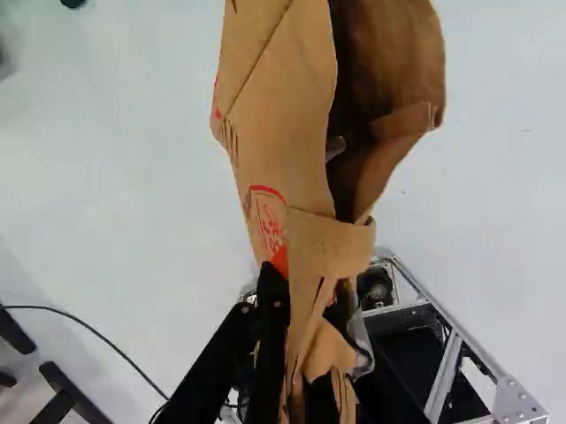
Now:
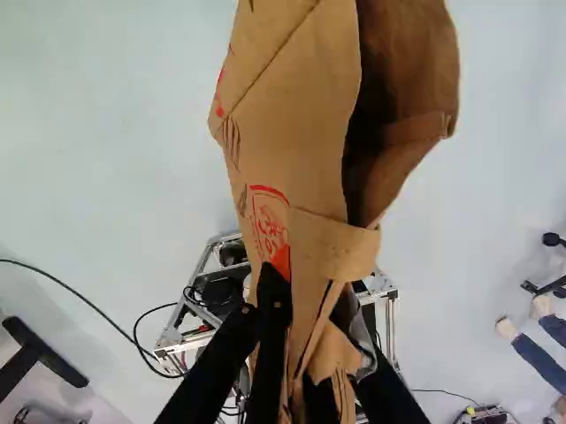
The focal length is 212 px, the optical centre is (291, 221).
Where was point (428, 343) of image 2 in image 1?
hidden
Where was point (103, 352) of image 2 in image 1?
[135, 403]
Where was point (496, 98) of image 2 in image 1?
out of view
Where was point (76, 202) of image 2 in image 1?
[108, 249]
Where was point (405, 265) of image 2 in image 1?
[491, 315]
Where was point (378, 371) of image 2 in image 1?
on the gripper
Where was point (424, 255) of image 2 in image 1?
[518, 302]
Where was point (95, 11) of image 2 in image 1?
[121, 52]
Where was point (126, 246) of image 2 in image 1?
[157, 293]
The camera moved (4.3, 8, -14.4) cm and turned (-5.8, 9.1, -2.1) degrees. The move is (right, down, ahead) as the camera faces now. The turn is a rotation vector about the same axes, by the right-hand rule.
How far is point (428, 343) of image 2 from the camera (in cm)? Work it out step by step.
Match in image 1: hidden, so can't triangulate
Depth by eye ≈ 144.2 cm
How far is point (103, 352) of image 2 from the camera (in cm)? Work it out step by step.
Match in image 1: (135, 403)
Lens distortion: too large to triangulate
Depth by eye ≈ 117.4 cm
